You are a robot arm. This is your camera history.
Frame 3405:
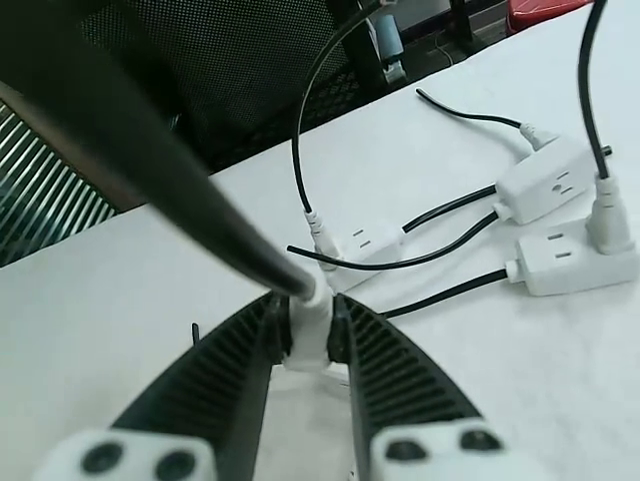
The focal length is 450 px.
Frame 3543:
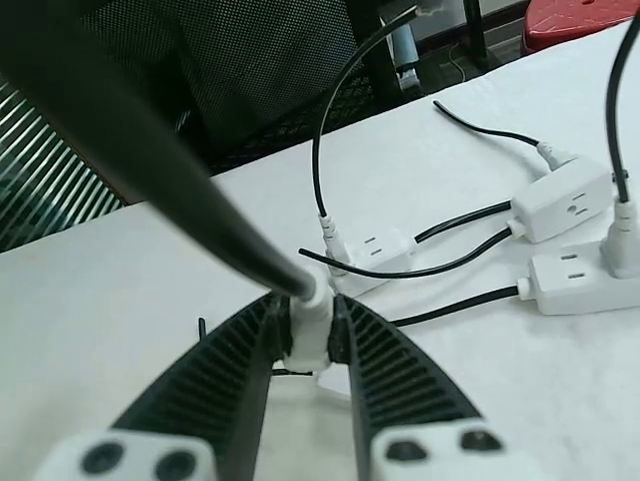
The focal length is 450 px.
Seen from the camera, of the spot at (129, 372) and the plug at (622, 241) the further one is the spot at (129, 372).
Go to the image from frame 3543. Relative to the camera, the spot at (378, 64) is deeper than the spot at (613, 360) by 48.0 cm.
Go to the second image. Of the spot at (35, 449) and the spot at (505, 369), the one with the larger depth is the spot at (35, 449).
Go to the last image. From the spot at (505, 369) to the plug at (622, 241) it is 7.9 cm.
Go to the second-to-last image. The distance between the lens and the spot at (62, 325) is 39.2 cm.
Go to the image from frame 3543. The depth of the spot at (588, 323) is 22.3 cm.
